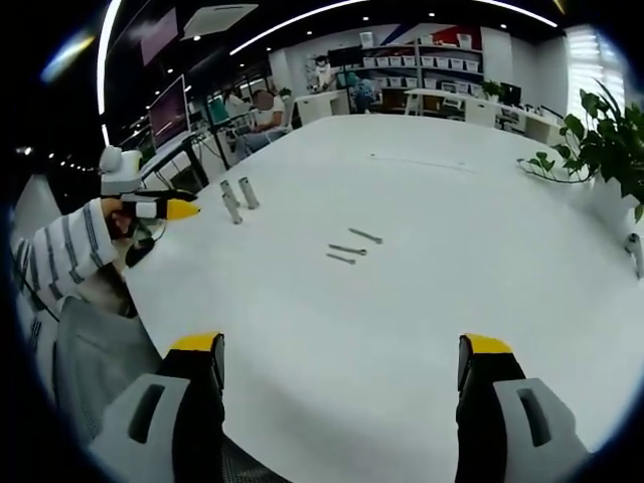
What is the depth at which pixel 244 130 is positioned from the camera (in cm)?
226.1

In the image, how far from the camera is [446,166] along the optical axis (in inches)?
16.09

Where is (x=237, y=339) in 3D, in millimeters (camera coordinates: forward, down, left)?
(204, 107, 106)

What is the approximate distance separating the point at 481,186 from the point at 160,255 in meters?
0.693

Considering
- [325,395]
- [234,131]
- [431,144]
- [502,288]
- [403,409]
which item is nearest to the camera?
[403,409]

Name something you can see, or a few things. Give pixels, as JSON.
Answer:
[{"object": "plain grey garment", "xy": [96, 351]}, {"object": "white-and-dark-grey striped sleeve", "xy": [55, 256]}]

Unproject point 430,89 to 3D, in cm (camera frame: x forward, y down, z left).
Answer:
(340.7, -342.7, -215.2)

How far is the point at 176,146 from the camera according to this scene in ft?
1.665

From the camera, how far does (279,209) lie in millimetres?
379

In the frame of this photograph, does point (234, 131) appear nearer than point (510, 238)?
No

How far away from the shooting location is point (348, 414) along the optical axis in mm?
137

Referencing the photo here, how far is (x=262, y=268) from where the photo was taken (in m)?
0.280

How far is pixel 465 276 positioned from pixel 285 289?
0.708ft

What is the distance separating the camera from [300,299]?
0.765 feet

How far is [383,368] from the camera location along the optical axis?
6.39 inches

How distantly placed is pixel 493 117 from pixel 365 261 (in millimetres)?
2871

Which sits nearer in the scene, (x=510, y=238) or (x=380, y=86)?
(x=510, y=238)

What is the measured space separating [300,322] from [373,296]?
83 mm
